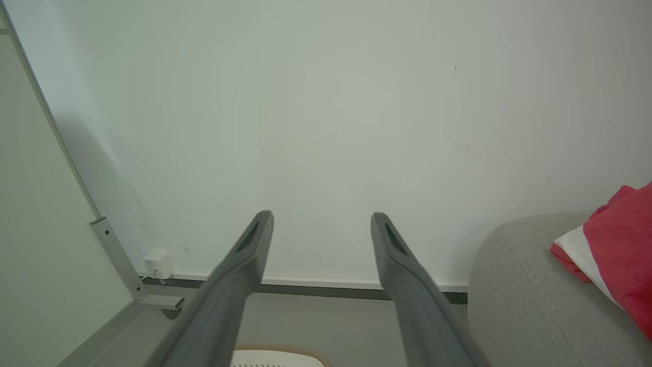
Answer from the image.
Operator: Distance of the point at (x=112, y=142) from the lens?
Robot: Roughly 78.3 centimetres.
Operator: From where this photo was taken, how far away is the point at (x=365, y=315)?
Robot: Roughly 71.4 centimetres.
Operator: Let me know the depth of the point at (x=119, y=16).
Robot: Roughly 59.9 centimetres.
